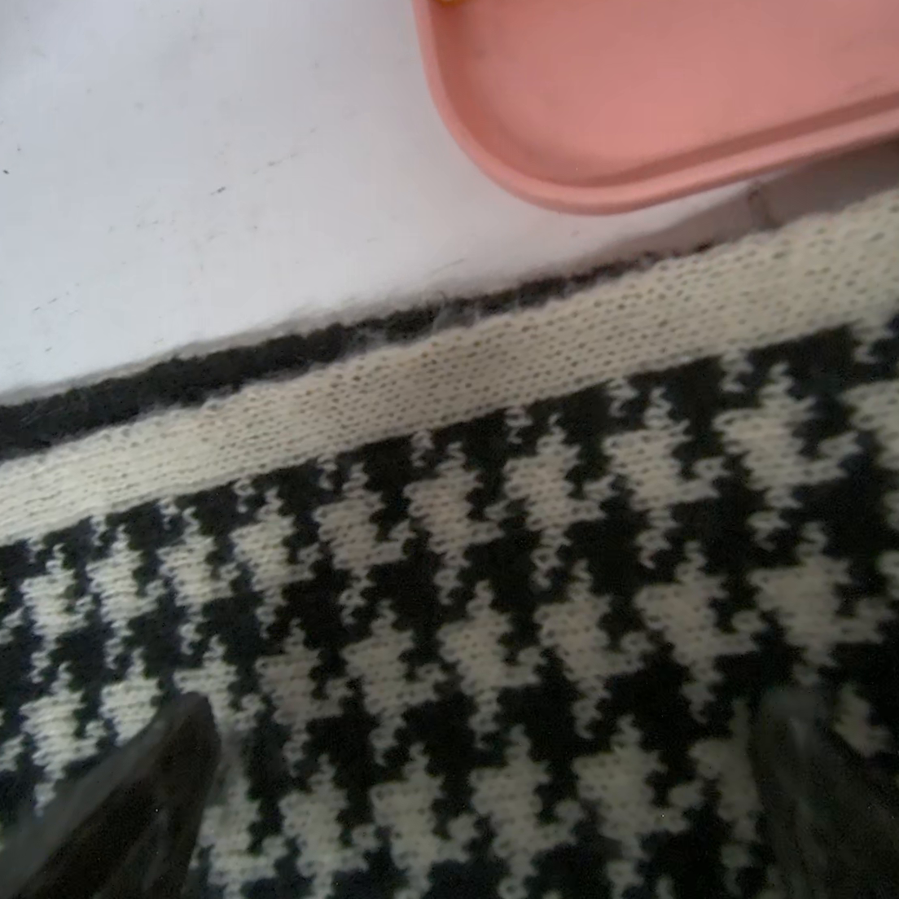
Q1. Is the houndstooth near 538,599 out of reach for the gripper fingertips if they can only go 0.04 m in a straight line?
(A) No
(B) Yes
A1. (A)

Q2. If the pink tray near 622,92 stays perfectly still, does the gripper have to move to the right to line up with it?
(A) No
(B) Yes
A2. (B)

Q3. Toward the pink tray near 622,92 in the image: is the houndstooth near 538,599 moved up or down?
(A) up
(B) down
A3. (A)

